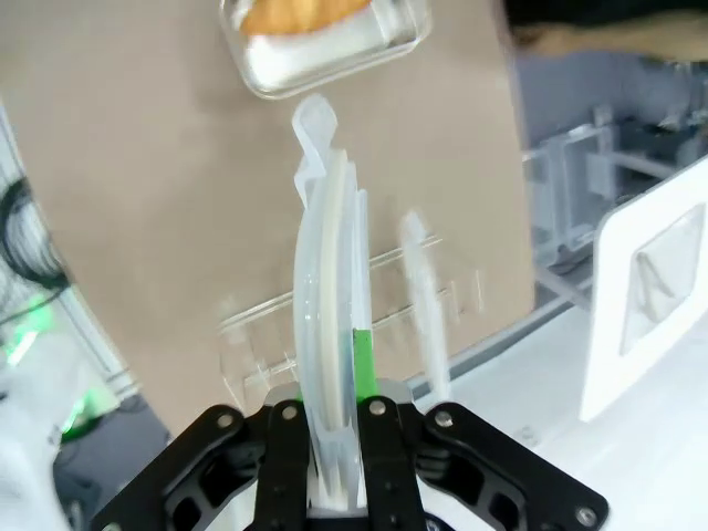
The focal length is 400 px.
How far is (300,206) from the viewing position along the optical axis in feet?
1.451

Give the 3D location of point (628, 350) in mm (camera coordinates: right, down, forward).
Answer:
(689, 199, 852)

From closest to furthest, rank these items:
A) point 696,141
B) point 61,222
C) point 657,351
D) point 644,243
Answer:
1. point 61,222
2. point 644,243
3. point 657,351
4. point 696,141

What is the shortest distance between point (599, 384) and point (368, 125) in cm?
86.5

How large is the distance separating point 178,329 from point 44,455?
0.904 feet

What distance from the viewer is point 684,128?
1524mm

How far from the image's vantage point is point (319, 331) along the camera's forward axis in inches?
4.17

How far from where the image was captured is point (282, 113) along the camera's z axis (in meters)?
0.398

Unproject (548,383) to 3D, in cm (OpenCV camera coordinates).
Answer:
(89.5, 52.5, 170.9)

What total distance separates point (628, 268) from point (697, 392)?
119.3 cm

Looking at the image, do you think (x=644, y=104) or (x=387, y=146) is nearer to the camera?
(x=387, y=146)

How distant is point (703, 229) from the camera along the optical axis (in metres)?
0.823

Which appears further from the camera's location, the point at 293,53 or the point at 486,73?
the point at 486,73

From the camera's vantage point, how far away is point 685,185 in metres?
0.731

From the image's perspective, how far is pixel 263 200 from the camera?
1.407ft

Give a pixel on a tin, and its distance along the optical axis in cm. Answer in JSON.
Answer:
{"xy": [331, 50], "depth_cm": 38.4}

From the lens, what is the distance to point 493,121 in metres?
0.467

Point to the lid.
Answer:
[326, 277]

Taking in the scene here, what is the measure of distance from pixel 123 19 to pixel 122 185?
0.602ft
